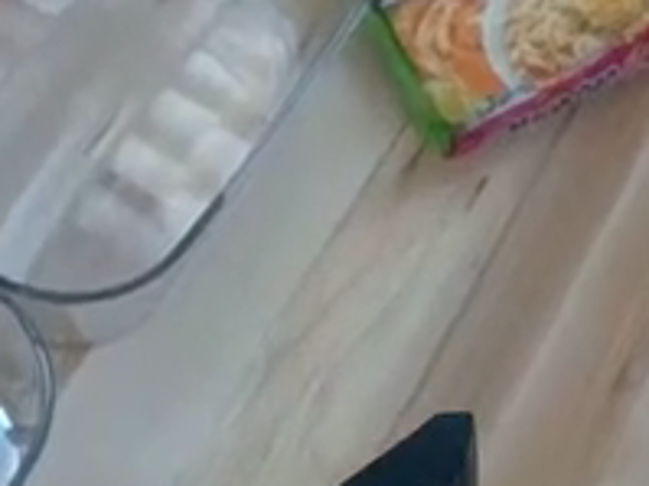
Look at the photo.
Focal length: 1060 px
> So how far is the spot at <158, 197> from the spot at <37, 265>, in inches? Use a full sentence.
The distance of the spot at <158, 197> from the spot at <37, 265> is about 1.8 in.
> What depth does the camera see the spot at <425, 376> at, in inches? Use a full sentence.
The distance between the lens and the spot at <425, 376> is 14.8 in.
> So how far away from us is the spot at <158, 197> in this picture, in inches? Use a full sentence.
Relative to the camera, the spot at <158, 197> sits at a depth of 14.9 in.
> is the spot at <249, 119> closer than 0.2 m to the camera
No.
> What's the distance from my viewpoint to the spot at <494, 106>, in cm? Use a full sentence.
The camera is separated from the spot at <494, 106> by 38.0 cm.
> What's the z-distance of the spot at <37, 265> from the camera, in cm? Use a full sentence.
From the lens, the spot at <37, 265> is about 36.3 cm away.
